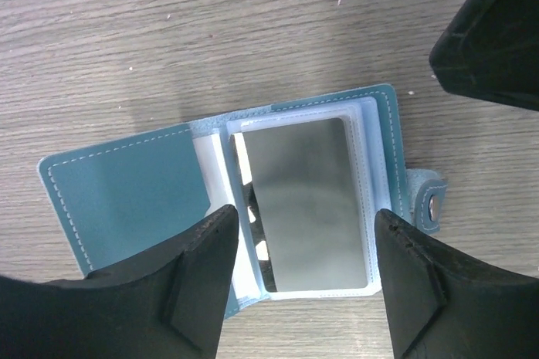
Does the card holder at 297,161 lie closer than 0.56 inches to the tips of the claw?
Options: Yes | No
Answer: No
